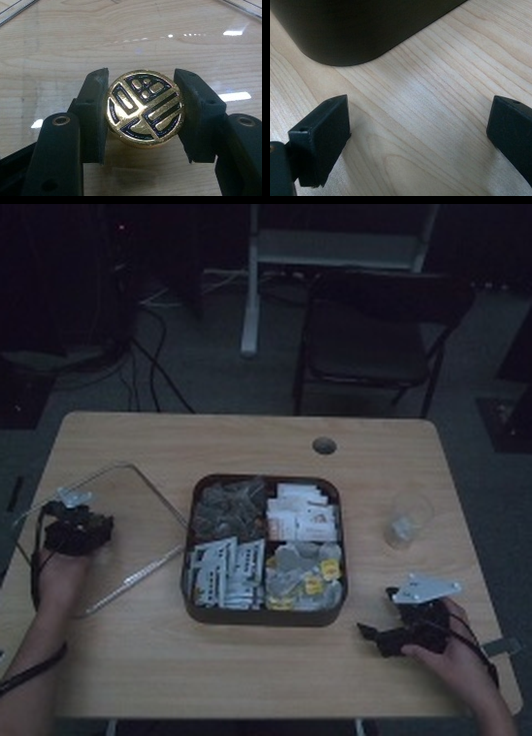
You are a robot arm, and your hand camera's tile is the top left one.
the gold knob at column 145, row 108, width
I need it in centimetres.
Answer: 2.7 centimetres wide.
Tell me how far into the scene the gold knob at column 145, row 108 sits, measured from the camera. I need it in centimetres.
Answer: Depth: 7.5 centimetres.
